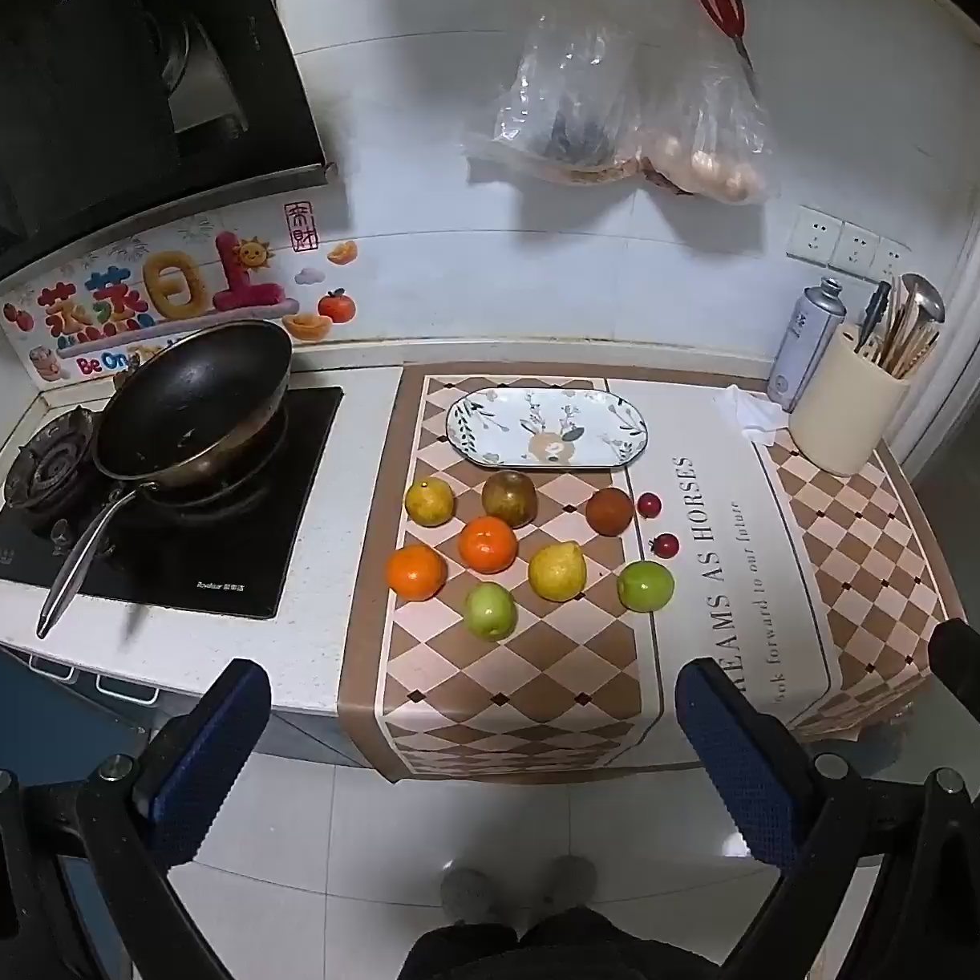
At what distance from the camera does the lemon located at x=430, y=499 appear (cm)?
Answer: 55.9 centimetres.
The lemon located at x=430, y=499 less wide than 10 centimetres? Return a boolean.
Answer: True
What size is the oval plate along its longest edge (cm)?
Answer: 27.7 centimetres.
How about the orange fruit located at x=488, y=542, does it exceed 12 centimetres across? Return a boolean.
Answer: False
What's the camera depth reading for the orange fruit located at x=488, y=542 (cm)?
Answer: 52.2 centimetres.
How far does the oval plate lie from the point of view of this shot (cm)?
Answer: 67.6 centimetres.
